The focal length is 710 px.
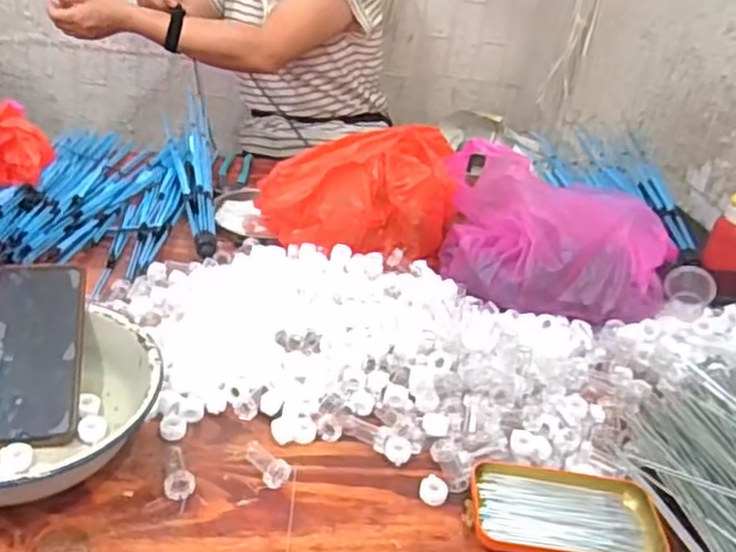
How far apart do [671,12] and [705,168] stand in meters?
0.299

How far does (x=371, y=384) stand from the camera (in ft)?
2.207

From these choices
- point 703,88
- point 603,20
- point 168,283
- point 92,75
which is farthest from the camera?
point 92,75

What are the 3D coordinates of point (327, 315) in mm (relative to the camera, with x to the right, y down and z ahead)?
(-41, 39, 717)

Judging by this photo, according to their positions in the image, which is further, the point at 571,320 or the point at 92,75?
the point at 92,75

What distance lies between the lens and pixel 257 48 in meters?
1.176

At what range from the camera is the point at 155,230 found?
33.26 inches

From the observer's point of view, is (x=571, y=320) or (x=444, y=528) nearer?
(x=444, y=528)

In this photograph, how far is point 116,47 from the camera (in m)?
1.720

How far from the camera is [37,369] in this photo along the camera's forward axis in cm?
58.5

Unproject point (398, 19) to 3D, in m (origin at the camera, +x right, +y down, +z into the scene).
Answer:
(0.077, -0.646, 1.774)

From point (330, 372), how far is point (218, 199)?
38.6 cm

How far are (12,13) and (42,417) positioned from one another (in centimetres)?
146.9

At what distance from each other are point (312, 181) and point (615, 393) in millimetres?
412

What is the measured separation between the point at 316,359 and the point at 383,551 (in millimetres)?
196

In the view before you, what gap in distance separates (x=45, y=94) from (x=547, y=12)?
4.232 feet

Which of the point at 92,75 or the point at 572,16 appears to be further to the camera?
the point at 92,75

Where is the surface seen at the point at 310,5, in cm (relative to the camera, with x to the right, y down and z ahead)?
(-9.8, -46.2, 119.5)

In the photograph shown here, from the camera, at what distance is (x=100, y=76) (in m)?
1.751

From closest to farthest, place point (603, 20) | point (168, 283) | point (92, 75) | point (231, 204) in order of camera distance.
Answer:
point (168, 283) → point (231, 204) → point (603, 20) → point (92, 75)

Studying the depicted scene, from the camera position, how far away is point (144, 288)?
74.5 centimetres

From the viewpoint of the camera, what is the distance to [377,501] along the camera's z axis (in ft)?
1.882

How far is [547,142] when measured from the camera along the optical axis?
1616 mm
